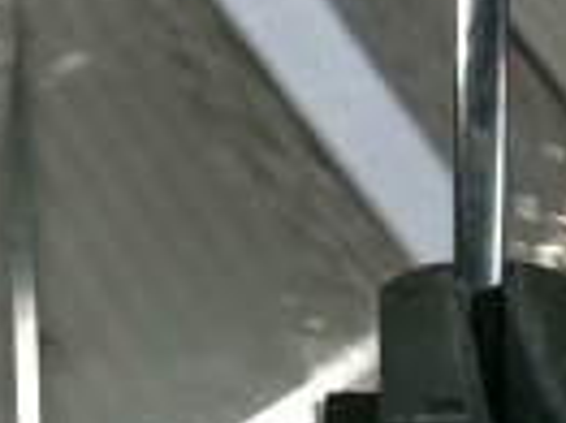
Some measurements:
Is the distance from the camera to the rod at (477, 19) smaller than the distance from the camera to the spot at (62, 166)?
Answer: Yes
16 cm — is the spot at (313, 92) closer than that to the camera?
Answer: No
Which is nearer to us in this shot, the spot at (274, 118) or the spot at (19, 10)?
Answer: The spot at (274, 118) sits closer.
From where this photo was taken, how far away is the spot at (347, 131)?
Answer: Around 30.1 cm.
